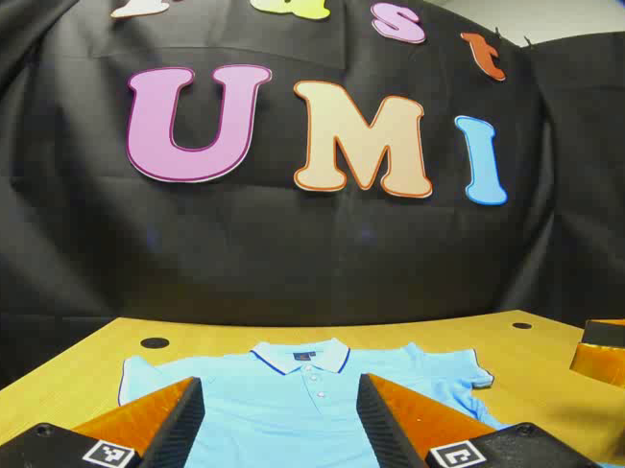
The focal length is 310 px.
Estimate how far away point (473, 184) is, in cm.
65.4
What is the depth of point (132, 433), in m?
0.08
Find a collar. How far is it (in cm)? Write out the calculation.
Location: (329, 352)
Edges: (258, 358), (349, 355)
Apparent size = √((349 − 258)² + (358 − 355)²) = 91 px
Physical size ≈ 14.6 cm
Distance = focal length × physical size ÷ apparent size = 310 × 14.6 ÷ 91 = 49.7 cm
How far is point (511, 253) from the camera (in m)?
0.68
